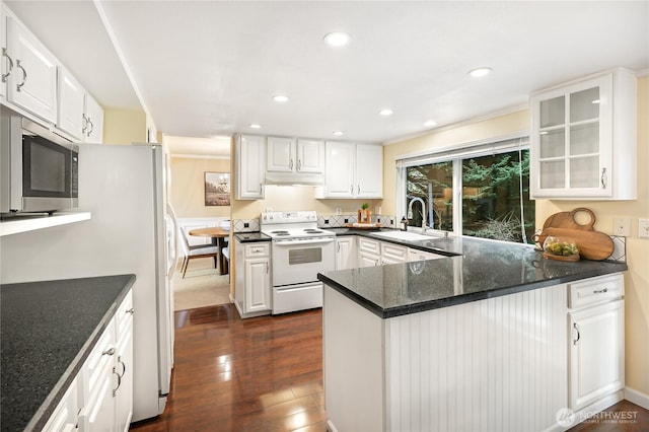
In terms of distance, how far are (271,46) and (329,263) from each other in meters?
2.67

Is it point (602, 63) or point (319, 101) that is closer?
point (602, 63)

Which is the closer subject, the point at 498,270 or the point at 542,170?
the point at 498,270

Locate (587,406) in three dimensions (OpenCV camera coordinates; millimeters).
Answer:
(1603, 1158, 1928)

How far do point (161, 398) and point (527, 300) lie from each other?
2.23 meters

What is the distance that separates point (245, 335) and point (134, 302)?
1.46 meters

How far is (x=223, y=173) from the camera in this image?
24.0 ft

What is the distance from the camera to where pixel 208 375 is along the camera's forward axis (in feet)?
8.00

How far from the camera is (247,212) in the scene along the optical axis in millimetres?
4234

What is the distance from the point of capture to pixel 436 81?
224 centimetres

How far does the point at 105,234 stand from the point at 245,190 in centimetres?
212

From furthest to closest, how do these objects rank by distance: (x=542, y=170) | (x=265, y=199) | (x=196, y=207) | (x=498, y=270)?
(x=196, y=207) → (x=265, y=199) → (x=542, y=170) → (x=498, y=270)

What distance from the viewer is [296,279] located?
12.3ft

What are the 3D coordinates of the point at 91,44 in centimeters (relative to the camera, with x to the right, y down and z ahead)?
(-117, -86, 159)

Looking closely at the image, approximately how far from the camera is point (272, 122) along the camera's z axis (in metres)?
3.36

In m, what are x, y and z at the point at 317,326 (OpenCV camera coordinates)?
(-0.07, 1.17, 3.38)

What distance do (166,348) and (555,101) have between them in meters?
3.18

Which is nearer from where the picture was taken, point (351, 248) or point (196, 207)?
point (351, 248)

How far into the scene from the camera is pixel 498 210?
3.22 m

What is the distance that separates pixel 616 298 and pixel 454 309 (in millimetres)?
1441

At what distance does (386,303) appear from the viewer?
1.33 metres

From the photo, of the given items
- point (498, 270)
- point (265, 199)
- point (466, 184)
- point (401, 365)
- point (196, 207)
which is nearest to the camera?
point (401, 365)

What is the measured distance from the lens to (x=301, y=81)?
2.23 metres
